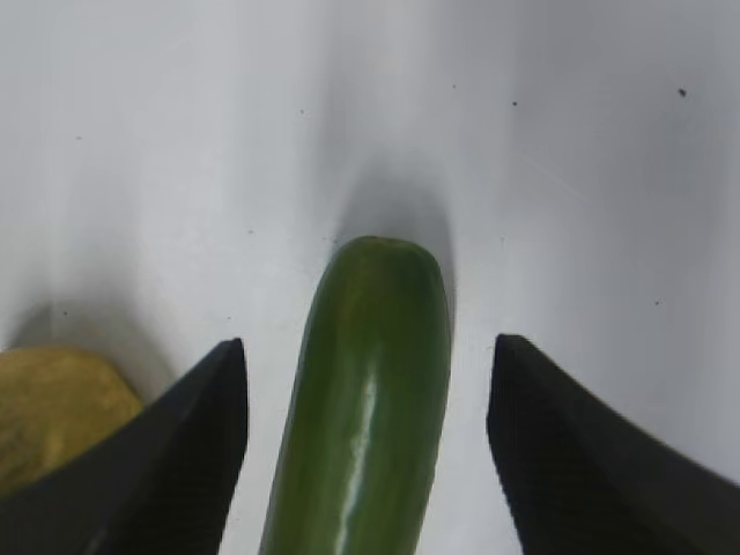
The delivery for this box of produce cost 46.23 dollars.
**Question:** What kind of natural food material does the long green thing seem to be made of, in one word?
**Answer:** Vegetable

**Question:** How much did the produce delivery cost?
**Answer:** 46.23 dollars

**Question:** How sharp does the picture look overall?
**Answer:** It looks rather soft and slightly blurry.

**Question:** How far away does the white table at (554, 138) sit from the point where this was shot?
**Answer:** 16.8 cm

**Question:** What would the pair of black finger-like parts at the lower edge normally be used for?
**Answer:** Gripping objects

